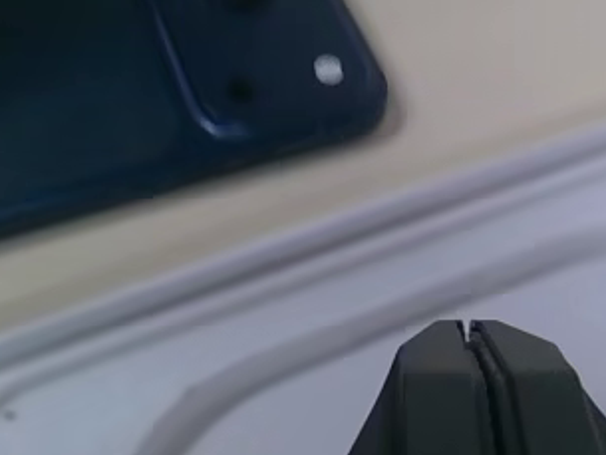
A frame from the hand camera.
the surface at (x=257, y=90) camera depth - 17.3 cm
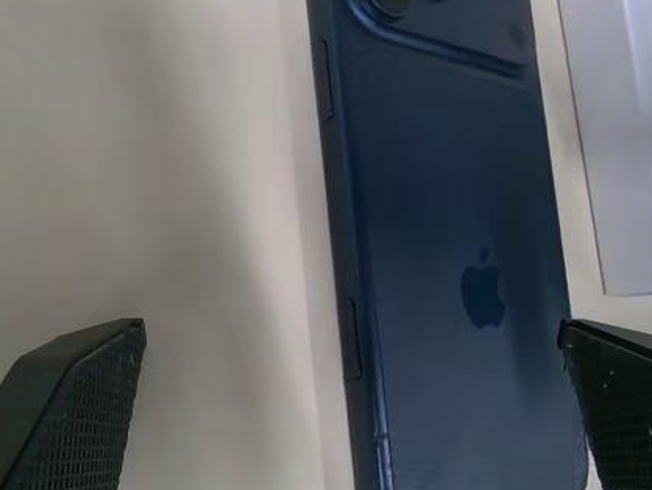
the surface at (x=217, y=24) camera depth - 12.5 cm
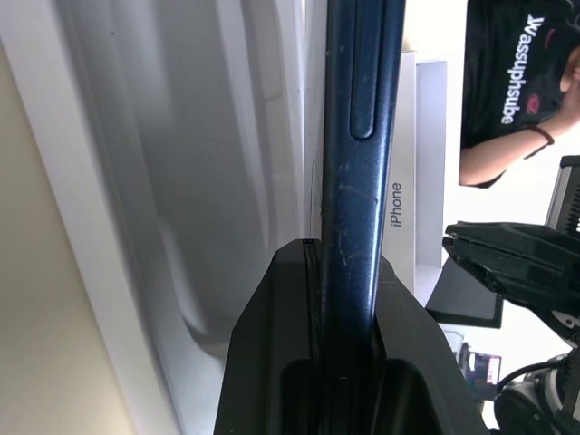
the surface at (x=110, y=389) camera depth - 9.2 cm
